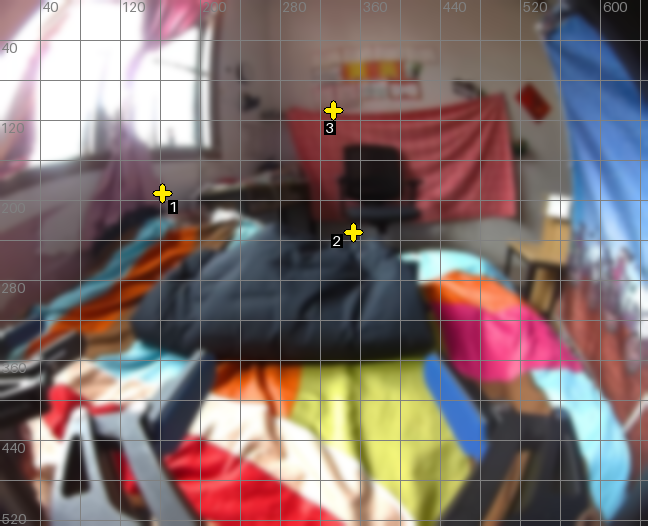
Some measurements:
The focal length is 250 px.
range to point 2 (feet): 7.1
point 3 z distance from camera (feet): 5.8
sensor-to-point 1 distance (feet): 3.4
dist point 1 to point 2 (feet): 5.2
